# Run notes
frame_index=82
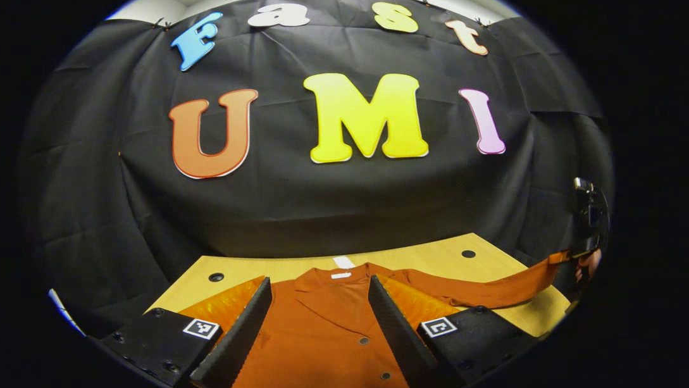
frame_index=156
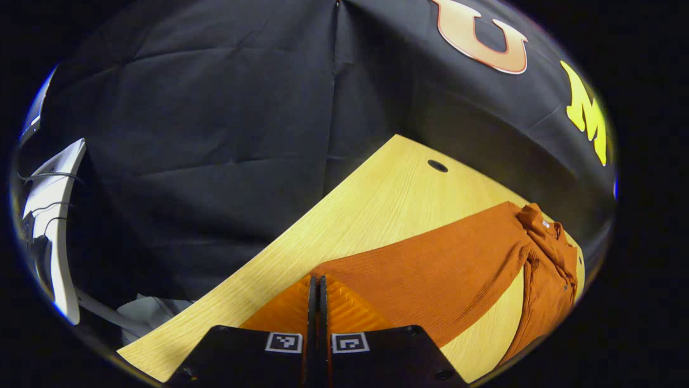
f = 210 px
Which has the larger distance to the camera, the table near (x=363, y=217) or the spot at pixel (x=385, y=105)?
The spot at pixel (x=385, y=105).
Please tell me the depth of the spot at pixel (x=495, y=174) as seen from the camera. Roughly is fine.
Around 463 mm.
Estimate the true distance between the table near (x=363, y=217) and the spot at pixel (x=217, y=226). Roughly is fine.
Around 478 mm.
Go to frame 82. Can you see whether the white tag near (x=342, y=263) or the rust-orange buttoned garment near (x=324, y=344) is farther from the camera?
The white tag.
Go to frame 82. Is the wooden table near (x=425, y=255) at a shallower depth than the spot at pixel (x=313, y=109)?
No.
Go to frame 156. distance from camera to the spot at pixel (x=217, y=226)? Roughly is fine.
Around 492 mm.
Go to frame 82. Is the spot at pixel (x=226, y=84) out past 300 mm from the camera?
Yes.
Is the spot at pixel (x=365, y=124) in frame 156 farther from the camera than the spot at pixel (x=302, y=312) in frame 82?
Yes.
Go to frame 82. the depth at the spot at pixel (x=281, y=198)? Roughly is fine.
Around 530 mm.
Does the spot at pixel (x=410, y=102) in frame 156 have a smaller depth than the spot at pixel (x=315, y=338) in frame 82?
No.
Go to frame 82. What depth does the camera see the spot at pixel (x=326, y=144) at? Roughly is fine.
Around 513 mm.
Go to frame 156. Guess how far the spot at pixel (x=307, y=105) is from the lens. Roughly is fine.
Around 465 mm.
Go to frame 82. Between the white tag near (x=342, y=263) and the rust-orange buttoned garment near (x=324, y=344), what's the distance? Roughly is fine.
Around 317 mm.
